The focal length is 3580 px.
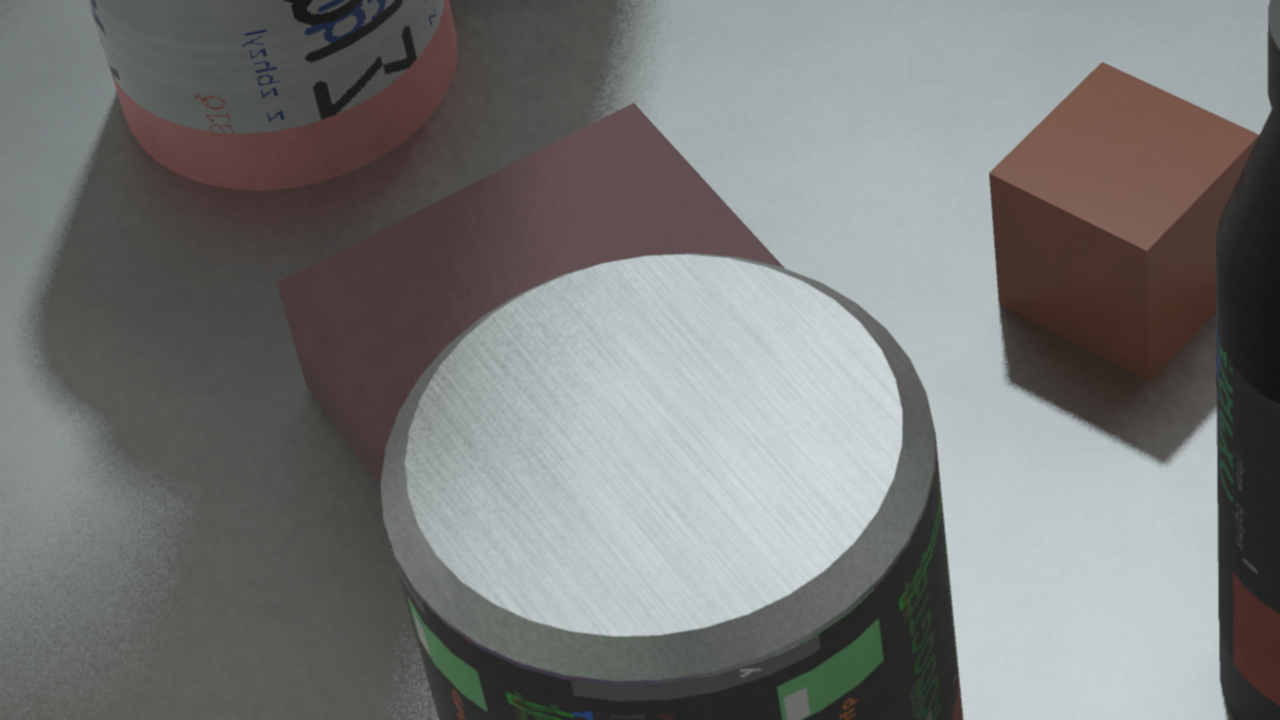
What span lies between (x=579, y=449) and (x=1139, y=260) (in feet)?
0.50

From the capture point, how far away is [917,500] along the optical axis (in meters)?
0.46

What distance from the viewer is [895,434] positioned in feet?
1.53

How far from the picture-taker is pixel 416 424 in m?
0.48

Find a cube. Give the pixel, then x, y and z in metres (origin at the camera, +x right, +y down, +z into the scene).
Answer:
(1117, 218), at (0.079, -0.023, 0.594)

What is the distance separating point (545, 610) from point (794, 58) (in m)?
0.24

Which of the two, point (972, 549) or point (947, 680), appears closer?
point (947, 680)

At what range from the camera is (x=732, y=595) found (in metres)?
0.45

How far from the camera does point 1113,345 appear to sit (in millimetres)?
613

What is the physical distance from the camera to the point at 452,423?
47.8cm

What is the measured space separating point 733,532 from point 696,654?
0.060 ft

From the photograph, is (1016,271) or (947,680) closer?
(947,680)

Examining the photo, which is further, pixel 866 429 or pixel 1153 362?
pixel 1153 362

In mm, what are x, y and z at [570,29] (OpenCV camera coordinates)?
(-13, -64, 691)

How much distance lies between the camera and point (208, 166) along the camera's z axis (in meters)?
0.67

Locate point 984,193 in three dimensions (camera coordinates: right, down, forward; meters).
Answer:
(0.062, -0.030, 0.647)

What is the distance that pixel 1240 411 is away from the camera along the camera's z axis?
1.660ft

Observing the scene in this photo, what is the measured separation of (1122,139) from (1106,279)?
2.4 cm
